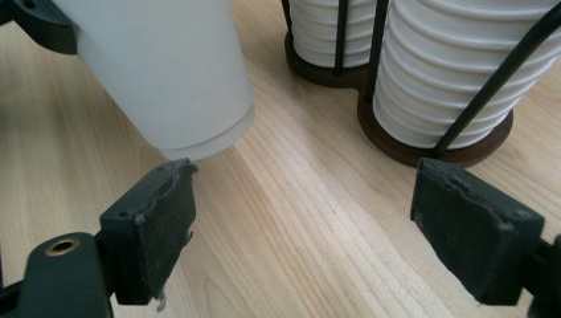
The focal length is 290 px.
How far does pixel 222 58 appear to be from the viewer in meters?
0.124

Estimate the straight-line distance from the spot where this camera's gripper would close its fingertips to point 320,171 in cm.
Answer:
10.3

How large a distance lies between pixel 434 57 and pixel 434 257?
0.116 meters

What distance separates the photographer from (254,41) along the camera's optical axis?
11.70 inches

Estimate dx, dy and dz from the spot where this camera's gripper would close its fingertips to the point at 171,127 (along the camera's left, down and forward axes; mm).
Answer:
(59, -21, 21)

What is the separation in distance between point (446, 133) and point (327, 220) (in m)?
0.092

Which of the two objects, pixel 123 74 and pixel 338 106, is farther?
pixel 338 106

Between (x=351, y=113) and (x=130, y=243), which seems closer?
(x=130, y=243)

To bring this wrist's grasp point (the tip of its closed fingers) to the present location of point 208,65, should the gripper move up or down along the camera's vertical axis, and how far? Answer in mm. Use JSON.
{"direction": "up", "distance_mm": 45}

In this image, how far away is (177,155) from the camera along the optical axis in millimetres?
149

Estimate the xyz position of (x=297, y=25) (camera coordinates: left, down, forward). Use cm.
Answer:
(-1.4, -10.8, 23.3)

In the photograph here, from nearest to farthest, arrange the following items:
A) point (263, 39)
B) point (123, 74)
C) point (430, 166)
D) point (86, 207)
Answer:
point (430, 166) → point (123, 74) → point (86, 207) → point (263, 39)

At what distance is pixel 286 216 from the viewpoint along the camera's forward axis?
0.654ft

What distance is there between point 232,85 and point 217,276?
0.123m

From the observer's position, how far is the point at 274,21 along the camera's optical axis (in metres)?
0.309

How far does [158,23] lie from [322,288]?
0.161m

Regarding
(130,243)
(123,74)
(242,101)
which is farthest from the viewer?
(242,101)

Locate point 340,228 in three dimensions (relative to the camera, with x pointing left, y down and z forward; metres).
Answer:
(-0.040, 0.046, 0.190)

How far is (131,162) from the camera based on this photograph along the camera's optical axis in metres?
0.241

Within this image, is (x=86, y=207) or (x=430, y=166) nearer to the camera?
(x=430, y=166)

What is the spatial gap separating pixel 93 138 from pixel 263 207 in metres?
0.177

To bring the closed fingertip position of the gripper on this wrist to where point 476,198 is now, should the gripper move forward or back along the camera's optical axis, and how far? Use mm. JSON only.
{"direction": "back", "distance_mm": 44}

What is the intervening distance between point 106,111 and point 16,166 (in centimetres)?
8.9

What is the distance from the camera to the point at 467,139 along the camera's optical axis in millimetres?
185

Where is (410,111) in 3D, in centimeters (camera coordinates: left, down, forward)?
(-8.1, -2.9, 17.7)

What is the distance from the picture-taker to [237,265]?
7.37 inches

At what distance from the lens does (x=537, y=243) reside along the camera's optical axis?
6.0cm
